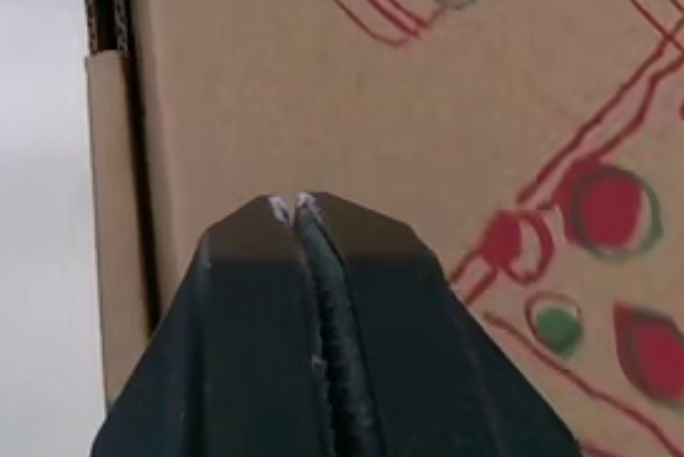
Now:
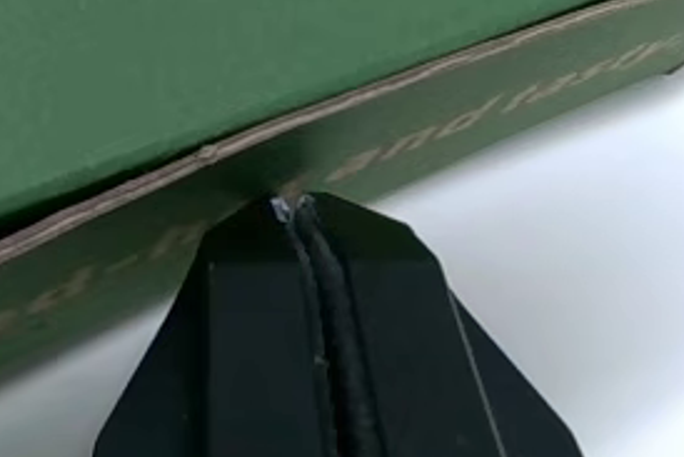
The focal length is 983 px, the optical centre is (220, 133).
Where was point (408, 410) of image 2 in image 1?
on the gripper
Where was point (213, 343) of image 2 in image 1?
on the gripper
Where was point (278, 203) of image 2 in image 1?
on the gripper
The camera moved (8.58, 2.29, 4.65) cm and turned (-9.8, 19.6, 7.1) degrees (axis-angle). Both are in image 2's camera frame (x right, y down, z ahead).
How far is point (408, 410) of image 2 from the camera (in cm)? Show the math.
In image 1: it moves with the camera, so can't triangulate
Depth ≈ 6.3 cm
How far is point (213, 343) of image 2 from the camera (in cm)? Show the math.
In image 1: it moves with the camera, so can't triangulate
Depth ≈ 7.0 cm
